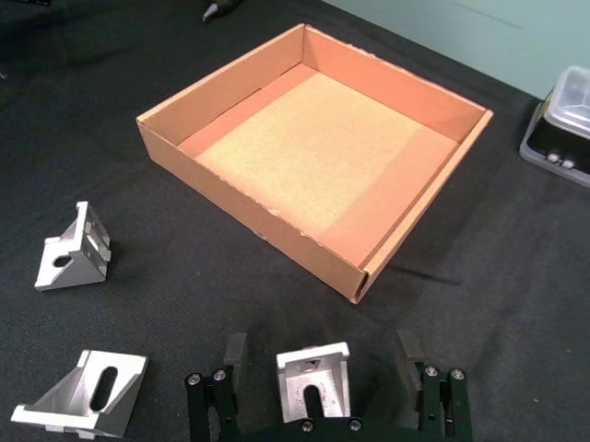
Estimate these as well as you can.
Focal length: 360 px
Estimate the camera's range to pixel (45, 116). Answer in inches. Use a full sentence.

Seen from the camera, pixel (45, 116) lies at a depth of 12.3 in.

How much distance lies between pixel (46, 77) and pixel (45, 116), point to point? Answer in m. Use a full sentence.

The vector from pixel (46, 77) to pixel (45, 116) has a length of 0.059 m.

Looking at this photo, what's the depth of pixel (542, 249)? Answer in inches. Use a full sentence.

The estimated depth of pixel (542, 249) from the camera is 10.7 in.

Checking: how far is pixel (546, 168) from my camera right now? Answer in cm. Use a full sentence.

The range from the camera to pixel (546, 168) is 32.3 cm.

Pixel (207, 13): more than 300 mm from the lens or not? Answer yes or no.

Yes.

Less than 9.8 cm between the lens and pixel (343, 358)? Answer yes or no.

No.

